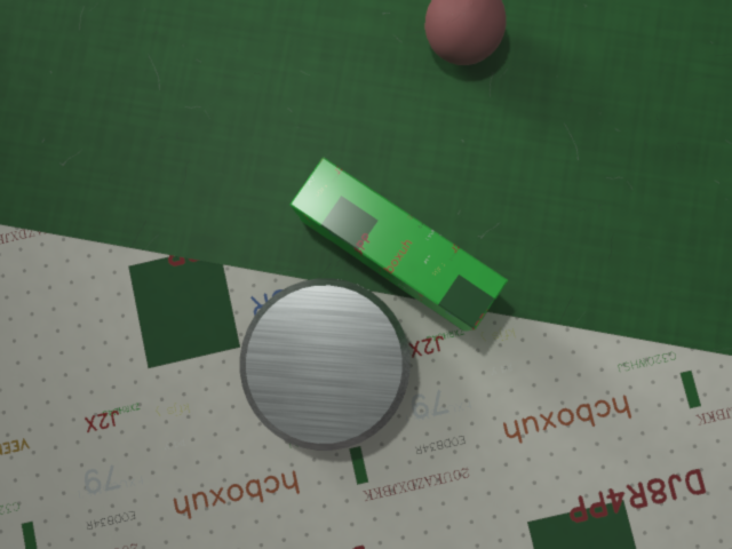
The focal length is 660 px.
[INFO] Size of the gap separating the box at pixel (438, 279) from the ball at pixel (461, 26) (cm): 8.5
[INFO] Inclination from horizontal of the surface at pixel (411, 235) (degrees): 0
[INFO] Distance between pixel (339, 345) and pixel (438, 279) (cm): 5.9
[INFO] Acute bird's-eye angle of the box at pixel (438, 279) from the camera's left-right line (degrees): 34
